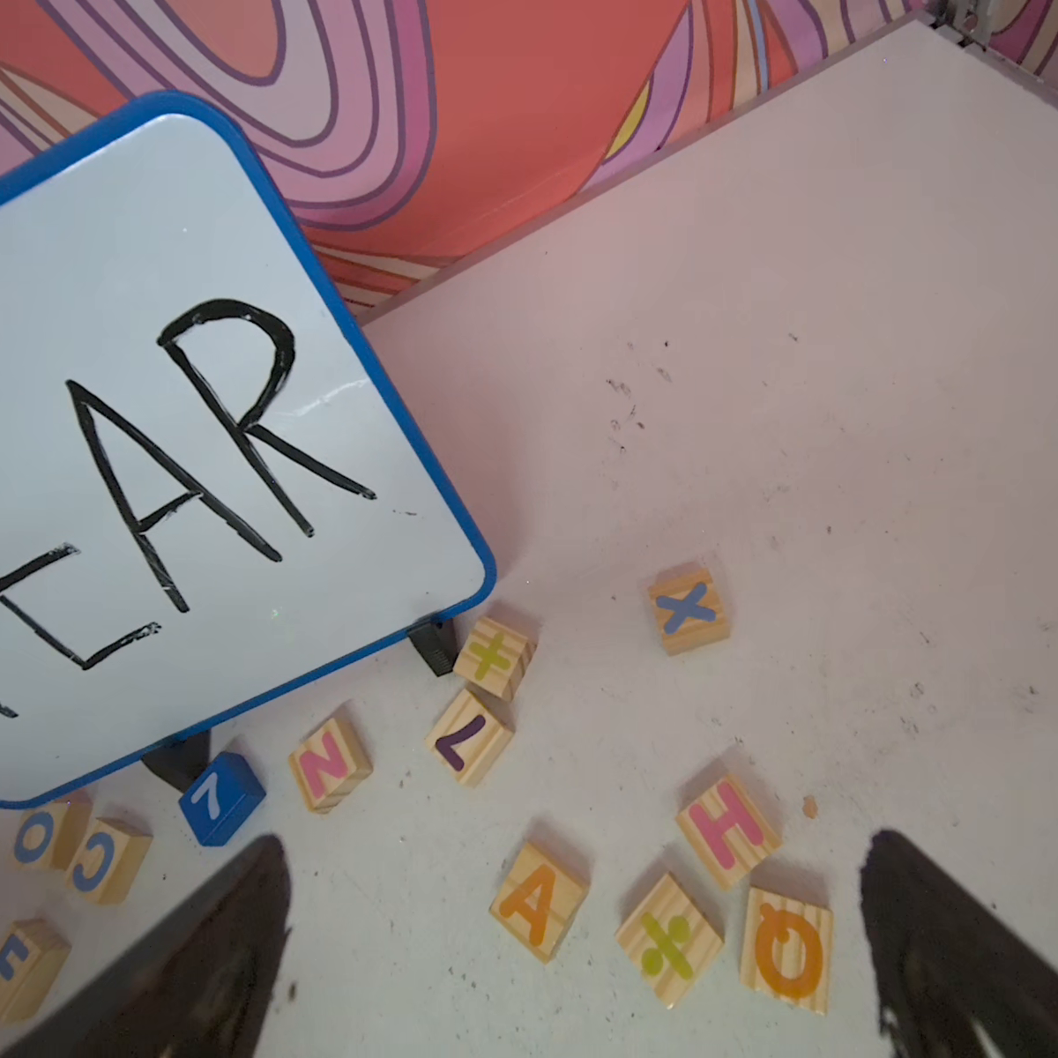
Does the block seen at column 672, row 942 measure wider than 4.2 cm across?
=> no
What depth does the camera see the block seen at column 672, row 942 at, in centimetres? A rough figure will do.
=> 23
